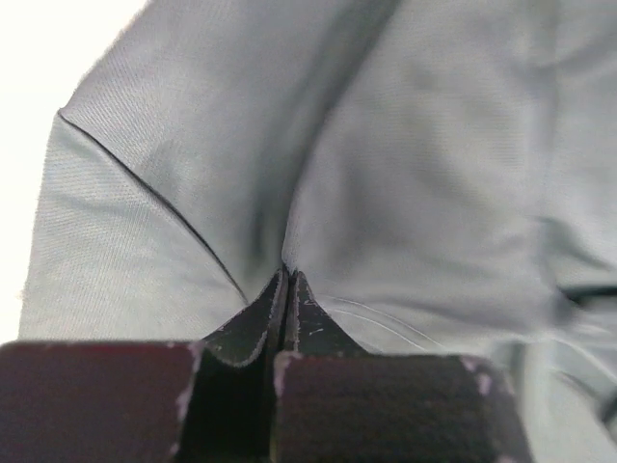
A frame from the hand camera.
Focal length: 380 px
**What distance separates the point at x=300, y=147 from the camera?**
5.4 inches

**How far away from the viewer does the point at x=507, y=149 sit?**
5.6 inches

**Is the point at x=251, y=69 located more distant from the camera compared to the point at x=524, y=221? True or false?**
false

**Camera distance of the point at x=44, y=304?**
6.1 inches

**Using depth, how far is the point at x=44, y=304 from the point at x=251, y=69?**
5.0 inches

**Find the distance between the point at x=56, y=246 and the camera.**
5.6 inches

